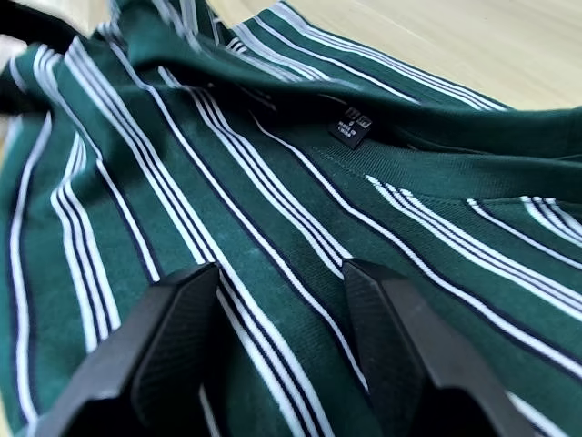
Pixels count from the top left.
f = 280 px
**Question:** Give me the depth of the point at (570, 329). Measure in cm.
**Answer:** 8.6cm.

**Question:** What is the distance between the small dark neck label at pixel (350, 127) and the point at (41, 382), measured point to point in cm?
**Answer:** 15.4cm.

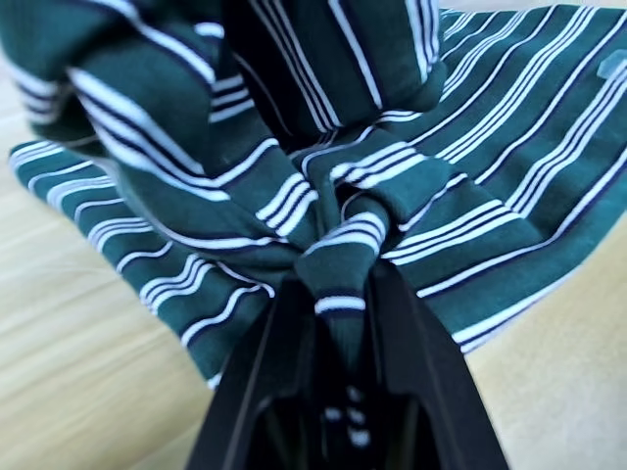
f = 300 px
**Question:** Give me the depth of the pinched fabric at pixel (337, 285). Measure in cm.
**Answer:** 6.7cm.

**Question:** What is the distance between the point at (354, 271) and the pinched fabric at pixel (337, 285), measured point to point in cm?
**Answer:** 0.6cm.

